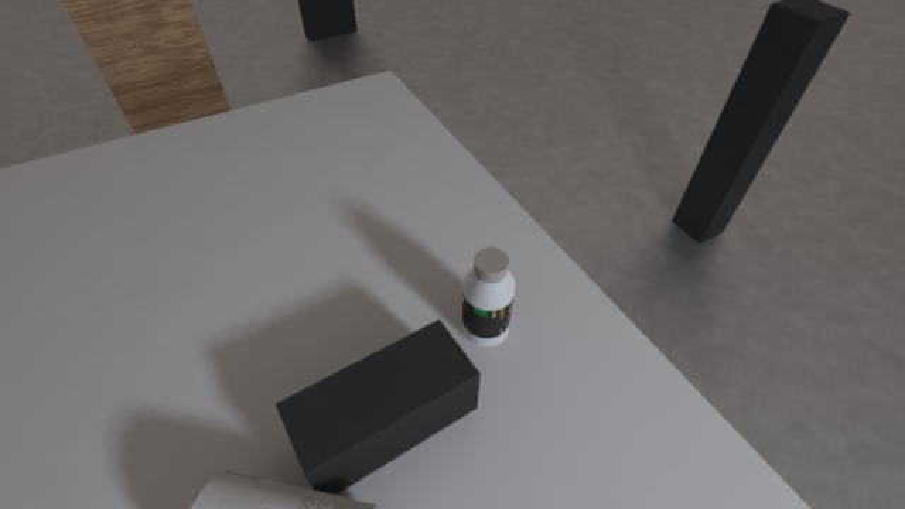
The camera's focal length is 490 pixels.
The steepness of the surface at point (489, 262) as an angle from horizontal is 0 degrees.
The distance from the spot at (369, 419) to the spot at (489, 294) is 0.142 meters.
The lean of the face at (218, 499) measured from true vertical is 76 degrees.
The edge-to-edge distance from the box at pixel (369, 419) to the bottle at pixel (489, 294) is 0.033 meters.
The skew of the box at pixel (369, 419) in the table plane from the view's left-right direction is 32 degrees.
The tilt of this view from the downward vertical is 42 degrees.
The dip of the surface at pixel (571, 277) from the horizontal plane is 0 degrees.
